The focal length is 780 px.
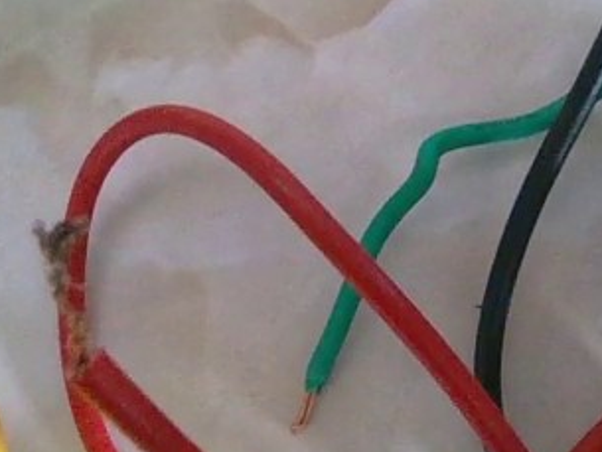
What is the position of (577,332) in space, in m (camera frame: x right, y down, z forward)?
(0.034, 0.013, 0.096)

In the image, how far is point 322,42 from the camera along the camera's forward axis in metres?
0.10

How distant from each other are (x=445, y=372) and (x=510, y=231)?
19mm

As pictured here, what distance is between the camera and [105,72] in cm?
10.7

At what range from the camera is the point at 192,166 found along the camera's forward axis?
0.10 meters

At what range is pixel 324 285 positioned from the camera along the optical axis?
3.94 inches

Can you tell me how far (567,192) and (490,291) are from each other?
0.053 feet

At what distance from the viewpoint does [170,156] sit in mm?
104

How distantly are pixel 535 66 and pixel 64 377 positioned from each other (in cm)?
7.3

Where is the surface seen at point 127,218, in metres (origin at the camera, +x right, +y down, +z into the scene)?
(-0.023, -0.001, 0.104)

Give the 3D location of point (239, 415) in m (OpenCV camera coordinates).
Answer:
(-0.008, 0.024, 0.100)

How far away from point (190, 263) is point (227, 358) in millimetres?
13

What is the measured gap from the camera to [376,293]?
0.10 meters

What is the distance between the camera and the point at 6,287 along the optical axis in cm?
10.5

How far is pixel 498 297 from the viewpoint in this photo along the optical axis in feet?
0.31

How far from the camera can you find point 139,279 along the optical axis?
0.10 metres

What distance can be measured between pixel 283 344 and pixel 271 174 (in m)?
0.02

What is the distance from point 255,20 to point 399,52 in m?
0.02
